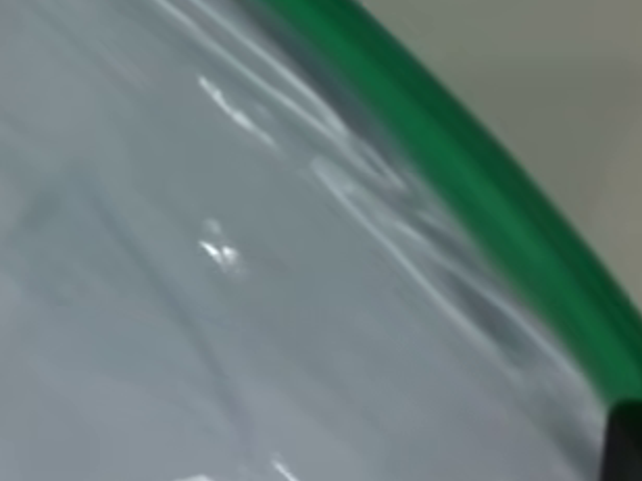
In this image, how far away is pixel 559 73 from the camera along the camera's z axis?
8.46 inches

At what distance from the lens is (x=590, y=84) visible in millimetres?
213

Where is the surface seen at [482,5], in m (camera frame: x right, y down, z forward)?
(0.028, -0.042, 0.225)

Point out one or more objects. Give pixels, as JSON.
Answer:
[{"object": "green zipper", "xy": [353, 55]}]

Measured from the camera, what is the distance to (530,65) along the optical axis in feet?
0.712

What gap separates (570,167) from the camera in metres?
0.210

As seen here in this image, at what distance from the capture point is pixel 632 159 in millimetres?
206

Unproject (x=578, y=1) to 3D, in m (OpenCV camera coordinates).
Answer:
(0.044, -0.041, 0.220)

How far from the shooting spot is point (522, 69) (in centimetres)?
21.7

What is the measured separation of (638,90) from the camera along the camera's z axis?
0.211m

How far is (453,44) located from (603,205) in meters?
0.039

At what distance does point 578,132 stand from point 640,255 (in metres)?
0.023

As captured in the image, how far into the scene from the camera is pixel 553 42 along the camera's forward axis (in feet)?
0.714
